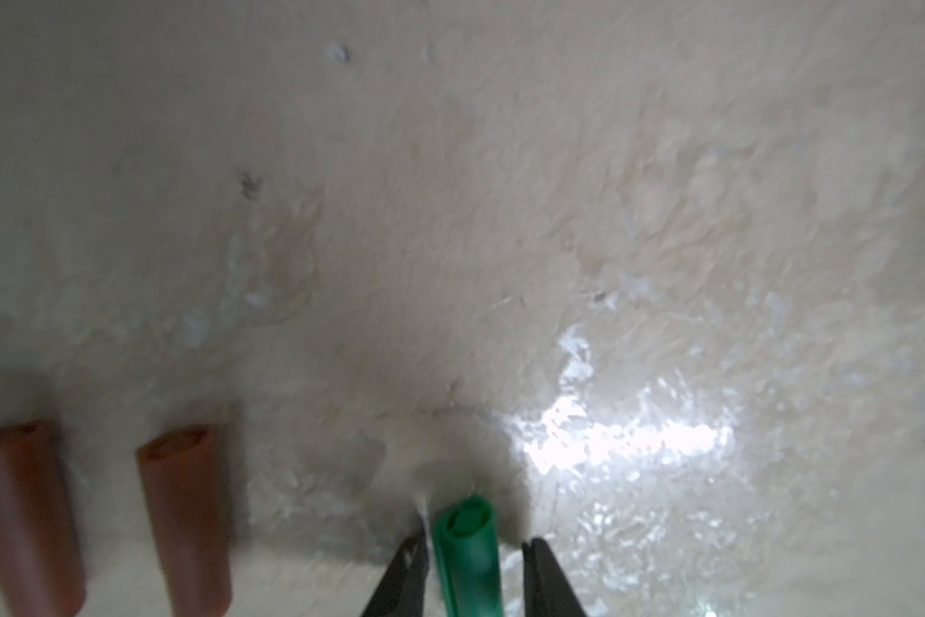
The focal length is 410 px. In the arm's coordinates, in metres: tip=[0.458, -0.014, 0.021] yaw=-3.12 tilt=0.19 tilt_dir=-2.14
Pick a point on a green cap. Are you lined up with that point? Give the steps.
Green cap: at (467, 525)
Going straight down, the gripper lands at: (471, 565)
Error right in the picture ≈ -0.002 m
Error up in the picture ≈ 0.013 m
Picture right, in the arm's axes = (cos(yaw), sin(yaw)) = (cos(-3.12), sin(-3.12)) = (-1.000, -0.022)
Picture up, in the arm's axes = (-sin(yaw), cos(yaw)) = (0.022, -1.000)
Move = error right × picture right + error up × picture up = -0.002 × (-1.000, -0.022) + 0.013 × (0.022, -1.000) = (0.002, -0.013) m
Target = tip + move = (0.458, -0.014) + (0.002, -0.013) = (0.460, -0.027) m
Distance to move = √(0.002² + (-0.013)²) = 0.013 m
Lined up (within 0.02 m)? 0.013 < 0.02, so yes
